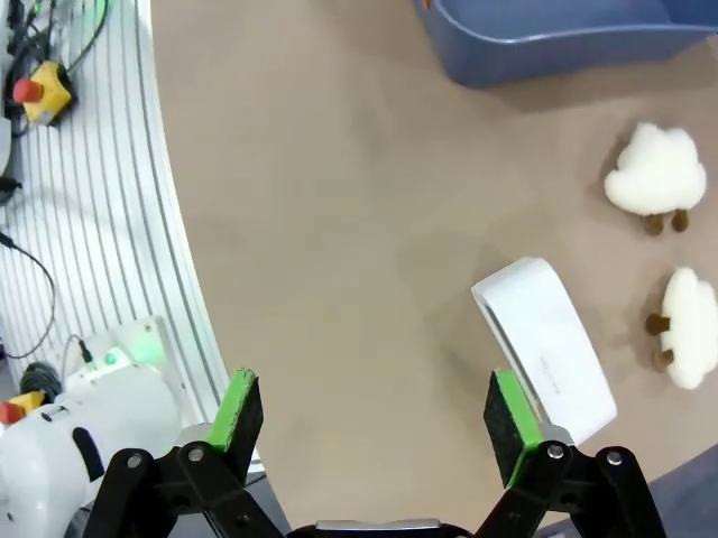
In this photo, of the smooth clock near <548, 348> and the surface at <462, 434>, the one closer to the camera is the smooth clock near <548, 348>.
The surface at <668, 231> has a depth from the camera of 0.279m.
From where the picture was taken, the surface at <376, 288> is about 0.314m away.
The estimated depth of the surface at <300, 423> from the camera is 0.328m.
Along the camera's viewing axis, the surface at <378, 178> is 0.308m out.
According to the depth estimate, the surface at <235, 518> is 0.070m from the camera.
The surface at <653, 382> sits 0.287m from the camera.
